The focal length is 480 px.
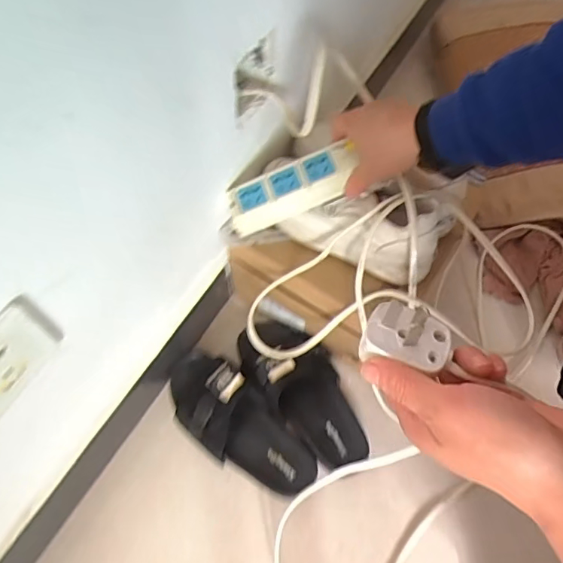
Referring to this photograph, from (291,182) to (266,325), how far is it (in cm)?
24.0

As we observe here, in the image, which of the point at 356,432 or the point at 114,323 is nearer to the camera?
the point at 114,323

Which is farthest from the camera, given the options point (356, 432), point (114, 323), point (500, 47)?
point (500, 47)

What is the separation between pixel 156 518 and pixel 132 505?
0.04 m

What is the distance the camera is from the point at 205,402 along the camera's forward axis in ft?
2.07

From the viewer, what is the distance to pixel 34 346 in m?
0.39

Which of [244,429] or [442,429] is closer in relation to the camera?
[442,429]

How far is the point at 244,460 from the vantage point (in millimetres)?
647

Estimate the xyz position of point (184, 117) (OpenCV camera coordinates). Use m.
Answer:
(-0.105, -0.178, 0.523)

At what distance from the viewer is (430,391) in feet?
0.85

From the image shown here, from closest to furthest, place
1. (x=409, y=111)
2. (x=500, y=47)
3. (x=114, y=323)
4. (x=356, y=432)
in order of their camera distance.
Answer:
(x=409, y=111) < (x=114, y=323) < (x=356, y=432) < (x=500, y=47)

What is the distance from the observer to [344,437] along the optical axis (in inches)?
26.29

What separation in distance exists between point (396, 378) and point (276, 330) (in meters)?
0.45

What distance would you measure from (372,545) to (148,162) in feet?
1.79

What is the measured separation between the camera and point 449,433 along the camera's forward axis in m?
0.25

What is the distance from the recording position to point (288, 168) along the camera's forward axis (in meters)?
0.58

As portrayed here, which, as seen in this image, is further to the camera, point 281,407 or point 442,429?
point 281,407

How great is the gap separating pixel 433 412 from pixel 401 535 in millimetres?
447

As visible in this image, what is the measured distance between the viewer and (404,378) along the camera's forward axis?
274mm

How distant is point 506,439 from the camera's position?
0.23 metres

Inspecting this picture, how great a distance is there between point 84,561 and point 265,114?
0.59 metres

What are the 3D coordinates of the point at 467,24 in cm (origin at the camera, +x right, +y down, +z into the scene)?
(36.0, -49.6, 93.3)

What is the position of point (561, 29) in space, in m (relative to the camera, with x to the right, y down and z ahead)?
(0.211, -0.189, 0.364)
